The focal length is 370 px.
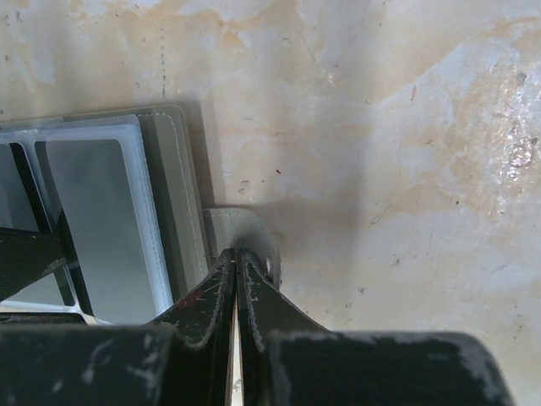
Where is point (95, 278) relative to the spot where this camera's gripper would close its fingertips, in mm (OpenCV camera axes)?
(-67, 13, 15)

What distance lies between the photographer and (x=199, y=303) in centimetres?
8.8

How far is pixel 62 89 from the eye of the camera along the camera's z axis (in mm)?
149

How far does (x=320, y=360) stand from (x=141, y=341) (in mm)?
16

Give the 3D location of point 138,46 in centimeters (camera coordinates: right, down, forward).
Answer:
(-4.9, -5.8, 13.3)

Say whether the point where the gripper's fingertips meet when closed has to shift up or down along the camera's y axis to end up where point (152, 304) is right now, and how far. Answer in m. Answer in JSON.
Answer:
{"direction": "down", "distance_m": 0.023}

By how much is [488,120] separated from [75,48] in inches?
5.88

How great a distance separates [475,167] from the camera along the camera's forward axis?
11.6 centimetres

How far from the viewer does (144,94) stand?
13.9 centimetres

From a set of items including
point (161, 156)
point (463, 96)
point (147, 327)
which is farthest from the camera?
point (161, 156)

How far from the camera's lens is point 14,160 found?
0.15 meters

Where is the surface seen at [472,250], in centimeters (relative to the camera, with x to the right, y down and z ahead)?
(6.6, 1.6, 12.4)

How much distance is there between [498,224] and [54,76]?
0.18m

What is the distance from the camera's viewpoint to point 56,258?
0.16 m

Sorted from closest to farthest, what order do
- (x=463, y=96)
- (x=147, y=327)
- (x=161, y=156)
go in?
(x=147, y=327)
(x=463, y=96)
(x=161, y=156)

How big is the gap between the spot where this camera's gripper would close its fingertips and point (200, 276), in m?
0.02

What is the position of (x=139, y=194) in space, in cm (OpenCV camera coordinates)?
(-5.1, -0.3, 13.9)

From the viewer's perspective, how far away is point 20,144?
151 millimetres

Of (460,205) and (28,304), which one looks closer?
(460,205)

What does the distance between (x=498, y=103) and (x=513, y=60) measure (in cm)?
1.2

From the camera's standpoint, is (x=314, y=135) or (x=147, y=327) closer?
(x=147, y=327)

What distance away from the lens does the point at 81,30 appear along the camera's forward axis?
13.7 centimetres

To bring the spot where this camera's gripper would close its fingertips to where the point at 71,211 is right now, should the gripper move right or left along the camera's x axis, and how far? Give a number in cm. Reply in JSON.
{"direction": "left", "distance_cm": 7.3}

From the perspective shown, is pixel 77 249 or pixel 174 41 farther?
pixel 77 249

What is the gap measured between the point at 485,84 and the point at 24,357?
12.3 centimetres

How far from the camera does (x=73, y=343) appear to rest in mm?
31
